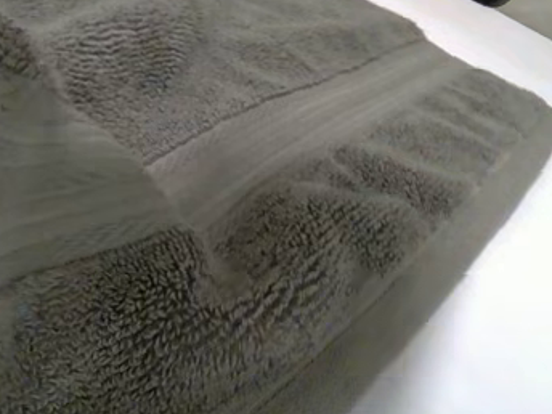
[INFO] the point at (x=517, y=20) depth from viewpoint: 62.9 cm
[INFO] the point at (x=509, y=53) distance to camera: 54.0 cm
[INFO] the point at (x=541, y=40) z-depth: 60.5 cm
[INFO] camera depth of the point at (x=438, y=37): 51.1 cm
